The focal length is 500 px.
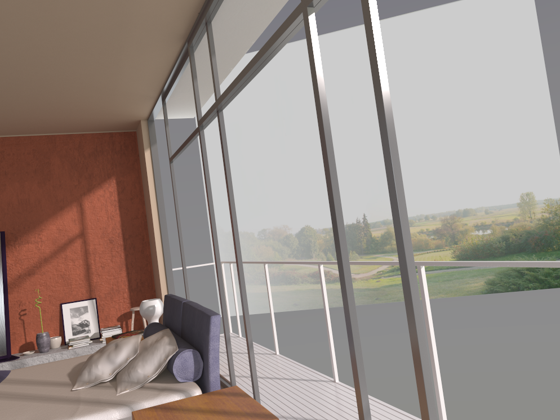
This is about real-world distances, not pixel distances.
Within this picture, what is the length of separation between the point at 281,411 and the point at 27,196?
16.1ft

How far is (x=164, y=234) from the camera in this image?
6782mm

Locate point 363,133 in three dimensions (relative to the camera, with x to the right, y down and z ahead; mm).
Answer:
(3796, -3514, 22812)

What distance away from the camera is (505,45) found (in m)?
21.1

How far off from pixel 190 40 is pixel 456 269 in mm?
19622

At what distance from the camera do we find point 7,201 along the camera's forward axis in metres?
6.65

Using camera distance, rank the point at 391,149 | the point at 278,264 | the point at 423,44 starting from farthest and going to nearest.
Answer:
the point at 278,264 → the point at 423,44 → the point at 391,149

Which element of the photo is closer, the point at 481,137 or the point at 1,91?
the point at 1,91

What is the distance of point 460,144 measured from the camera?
2157 cm

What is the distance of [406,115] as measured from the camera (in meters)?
22.2

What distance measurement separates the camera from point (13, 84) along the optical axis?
4.90 meters

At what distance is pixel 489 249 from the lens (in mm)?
21191

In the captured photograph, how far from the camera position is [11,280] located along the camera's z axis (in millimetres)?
6585

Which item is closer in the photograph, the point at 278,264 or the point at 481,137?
the point at 481,137

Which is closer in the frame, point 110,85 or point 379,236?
point 110,85

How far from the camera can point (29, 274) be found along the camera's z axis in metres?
6.67

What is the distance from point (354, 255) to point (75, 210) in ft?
56.6

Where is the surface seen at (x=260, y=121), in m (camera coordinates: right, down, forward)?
(-0.97, -4.29, 24.31)

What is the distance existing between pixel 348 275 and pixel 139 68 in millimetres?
3592

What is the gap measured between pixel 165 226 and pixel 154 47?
2902mm

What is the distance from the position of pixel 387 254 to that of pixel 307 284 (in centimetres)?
400

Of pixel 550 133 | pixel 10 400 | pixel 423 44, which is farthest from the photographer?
pixel 423 44

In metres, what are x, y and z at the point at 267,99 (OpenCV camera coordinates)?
(-0.62, -5.34, 24.21)
